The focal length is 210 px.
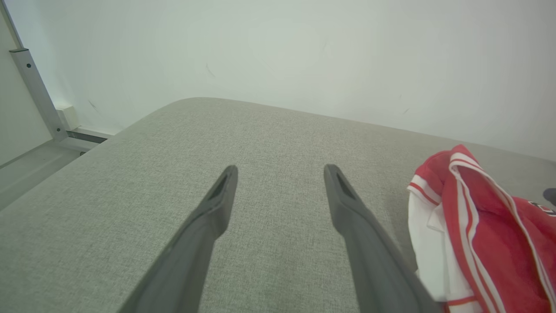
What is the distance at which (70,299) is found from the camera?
148mm

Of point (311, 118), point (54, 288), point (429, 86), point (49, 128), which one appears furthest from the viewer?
point (49, 128)

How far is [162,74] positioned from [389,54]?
0.655 m

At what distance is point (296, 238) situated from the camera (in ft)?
0.668

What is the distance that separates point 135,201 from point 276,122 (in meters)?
0.252

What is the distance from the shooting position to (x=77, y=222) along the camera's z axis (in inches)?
7.82

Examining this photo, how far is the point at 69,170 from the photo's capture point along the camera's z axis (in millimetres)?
263

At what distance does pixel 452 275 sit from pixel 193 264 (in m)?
0.209

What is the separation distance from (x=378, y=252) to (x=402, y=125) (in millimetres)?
659

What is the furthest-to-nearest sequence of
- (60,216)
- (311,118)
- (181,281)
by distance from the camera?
(311,118) > (60,216) > (181,281)

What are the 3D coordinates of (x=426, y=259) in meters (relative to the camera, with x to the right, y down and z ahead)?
(0.130, 0.082, 0.182)

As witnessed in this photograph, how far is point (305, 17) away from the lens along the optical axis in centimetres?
51.4

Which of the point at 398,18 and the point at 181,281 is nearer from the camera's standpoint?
the point at 181,281

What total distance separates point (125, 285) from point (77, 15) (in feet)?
2.777

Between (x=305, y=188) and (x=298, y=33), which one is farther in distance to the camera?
(x=298, y=33)

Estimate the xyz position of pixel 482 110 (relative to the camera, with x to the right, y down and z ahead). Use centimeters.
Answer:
(56.1, -15.3, 55.9)

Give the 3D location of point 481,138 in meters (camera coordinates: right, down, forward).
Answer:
(0.596, -0.079, 0.598)

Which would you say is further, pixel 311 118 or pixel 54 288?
pixel 311 118

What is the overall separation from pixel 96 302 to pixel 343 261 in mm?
200

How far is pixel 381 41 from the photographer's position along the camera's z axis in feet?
1.689

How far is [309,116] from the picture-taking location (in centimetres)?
43.8

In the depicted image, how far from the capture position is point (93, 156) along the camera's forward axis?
11.39 inches

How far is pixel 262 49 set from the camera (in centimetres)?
56.8
